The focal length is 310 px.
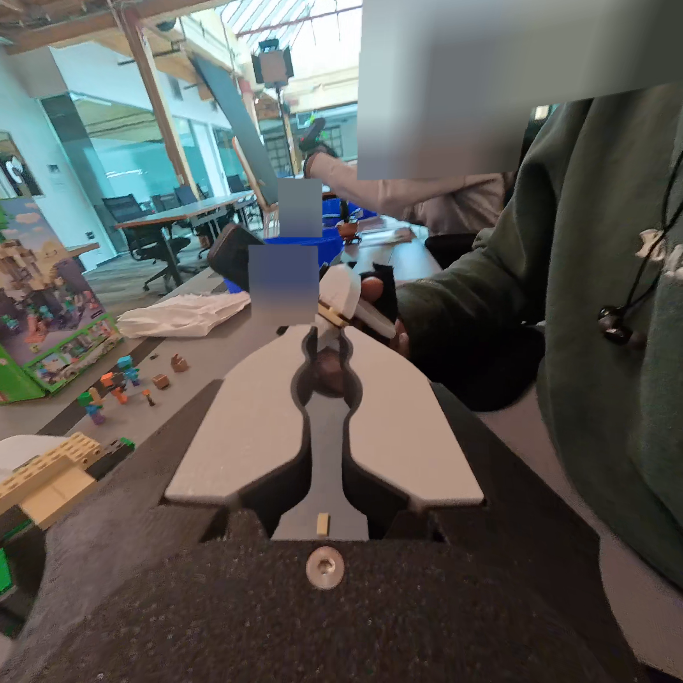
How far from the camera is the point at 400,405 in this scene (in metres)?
0.086

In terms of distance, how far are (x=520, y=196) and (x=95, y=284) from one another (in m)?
5.362

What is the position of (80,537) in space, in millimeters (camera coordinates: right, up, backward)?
(-46, -35, -53)

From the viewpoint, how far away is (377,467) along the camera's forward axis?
0.069m

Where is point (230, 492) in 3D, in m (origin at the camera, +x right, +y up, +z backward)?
(-0.022, -0.030, -0.062)

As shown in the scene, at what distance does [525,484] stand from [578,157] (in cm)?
29.7

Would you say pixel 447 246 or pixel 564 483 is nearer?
pixel 564 483

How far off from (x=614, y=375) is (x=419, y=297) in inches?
7.31

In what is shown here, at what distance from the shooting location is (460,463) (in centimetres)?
7.1

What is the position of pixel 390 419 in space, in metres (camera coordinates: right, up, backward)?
(0.013, -0.020, -0.081)

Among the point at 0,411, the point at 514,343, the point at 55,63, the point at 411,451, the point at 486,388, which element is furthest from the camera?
the point at 55,63

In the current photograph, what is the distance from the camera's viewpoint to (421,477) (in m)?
0.067

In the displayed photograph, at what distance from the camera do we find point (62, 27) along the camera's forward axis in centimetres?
407.2

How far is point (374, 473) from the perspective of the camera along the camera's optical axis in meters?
0.067

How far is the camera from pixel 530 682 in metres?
0.038

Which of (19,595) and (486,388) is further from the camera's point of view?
(486,388)

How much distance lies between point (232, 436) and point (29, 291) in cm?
59.4

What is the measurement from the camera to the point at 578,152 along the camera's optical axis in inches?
10.17

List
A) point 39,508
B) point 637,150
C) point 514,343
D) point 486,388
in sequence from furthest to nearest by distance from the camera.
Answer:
1. point 514,343
2. point 486,388
3. point 637,150
4. point 39,508

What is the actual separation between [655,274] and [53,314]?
71.1 centimetres

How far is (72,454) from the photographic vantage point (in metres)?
0.202

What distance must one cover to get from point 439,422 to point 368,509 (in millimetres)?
28

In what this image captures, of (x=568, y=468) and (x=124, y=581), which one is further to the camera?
(x=568, y=468)
